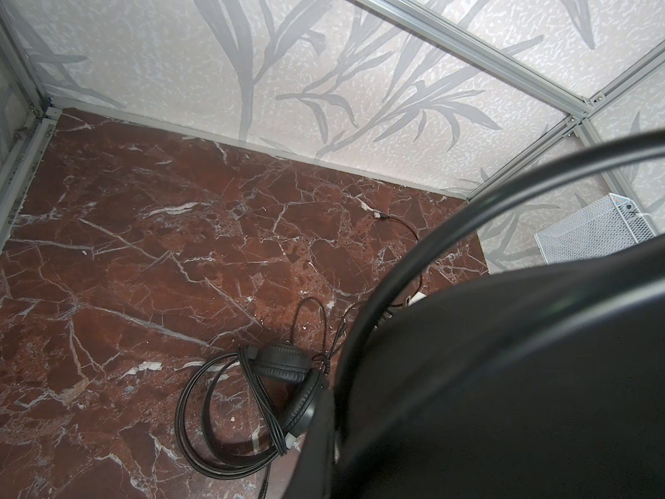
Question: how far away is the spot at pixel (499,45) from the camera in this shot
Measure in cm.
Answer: 57.1 centimetres.

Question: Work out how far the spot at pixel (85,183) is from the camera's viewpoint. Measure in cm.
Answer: 54.2 centimetres.

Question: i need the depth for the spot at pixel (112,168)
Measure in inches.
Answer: 22.5 inches.

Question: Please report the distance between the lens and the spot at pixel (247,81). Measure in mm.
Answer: 606 millimetres.

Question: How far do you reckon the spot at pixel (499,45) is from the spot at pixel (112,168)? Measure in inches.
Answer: 32.5 inches.

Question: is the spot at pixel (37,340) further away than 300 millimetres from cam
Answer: Yes.

